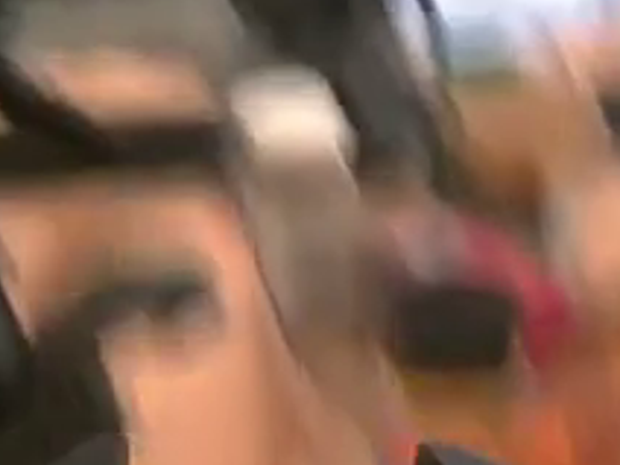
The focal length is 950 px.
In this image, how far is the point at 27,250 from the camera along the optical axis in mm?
548

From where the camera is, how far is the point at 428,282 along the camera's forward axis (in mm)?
317

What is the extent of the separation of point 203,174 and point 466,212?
0.223m

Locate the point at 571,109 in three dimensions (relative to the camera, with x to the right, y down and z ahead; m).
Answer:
(0.106, -0.050, 0.413)

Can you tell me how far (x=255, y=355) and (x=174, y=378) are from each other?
0.042m

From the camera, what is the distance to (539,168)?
39.8 cm

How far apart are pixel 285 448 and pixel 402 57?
0.248 metres

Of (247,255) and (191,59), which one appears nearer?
(247,255)

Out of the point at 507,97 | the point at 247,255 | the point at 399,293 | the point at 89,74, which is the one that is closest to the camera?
the point at 399,293

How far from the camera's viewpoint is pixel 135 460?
40.6 cm

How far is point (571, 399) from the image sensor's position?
0.967 ft

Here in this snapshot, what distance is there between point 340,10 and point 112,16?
0.432m

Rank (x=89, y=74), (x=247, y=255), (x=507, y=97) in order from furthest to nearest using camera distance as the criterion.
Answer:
(x=89, y=74) > (x=247, y=255) > (x=507, y=97)

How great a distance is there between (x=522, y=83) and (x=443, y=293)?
0.158 metres

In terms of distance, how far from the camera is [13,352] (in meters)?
0.255

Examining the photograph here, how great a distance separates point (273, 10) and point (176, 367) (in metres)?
0.210

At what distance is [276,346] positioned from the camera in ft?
1.536

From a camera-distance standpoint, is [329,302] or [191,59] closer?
[329,302]

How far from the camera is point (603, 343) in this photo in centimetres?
28.9

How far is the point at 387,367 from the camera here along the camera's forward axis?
0.310 metres

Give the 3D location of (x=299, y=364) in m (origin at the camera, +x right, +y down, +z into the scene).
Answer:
(-0.006, 0.064, 0.455)

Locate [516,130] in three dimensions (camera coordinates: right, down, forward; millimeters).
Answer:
(82, -41, 403)
